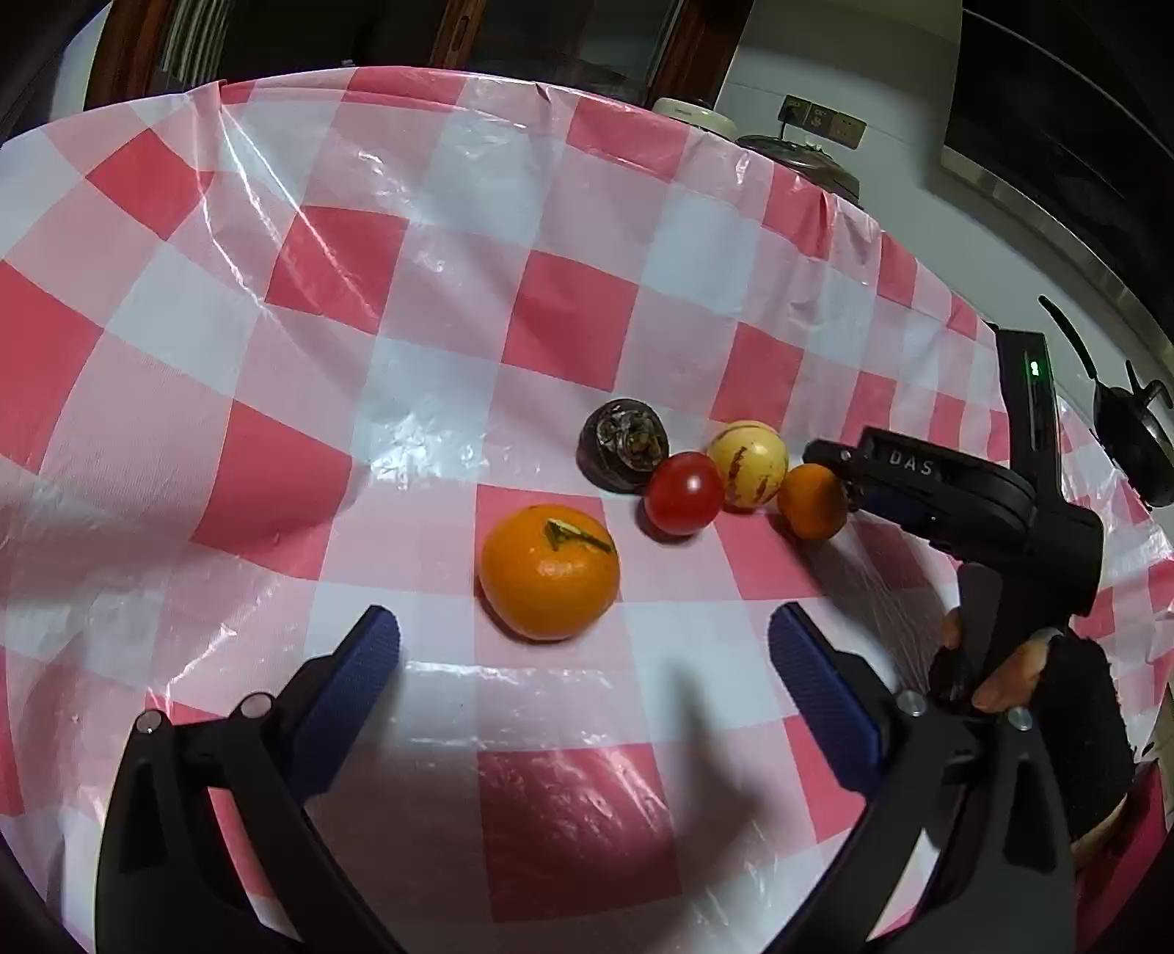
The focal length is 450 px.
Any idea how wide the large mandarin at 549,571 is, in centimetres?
4.4 cm
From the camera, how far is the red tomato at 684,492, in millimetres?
181 mm
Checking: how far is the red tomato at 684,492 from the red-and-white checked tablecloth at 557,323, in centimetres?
9.3 cm
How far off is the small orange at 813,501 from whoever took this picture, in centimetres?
20.3 cm
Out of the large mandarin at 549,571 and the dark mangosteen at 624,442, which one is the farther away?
the dark mangosteen
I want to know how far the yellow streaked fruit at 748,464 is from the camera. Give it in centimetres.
20.4 cm
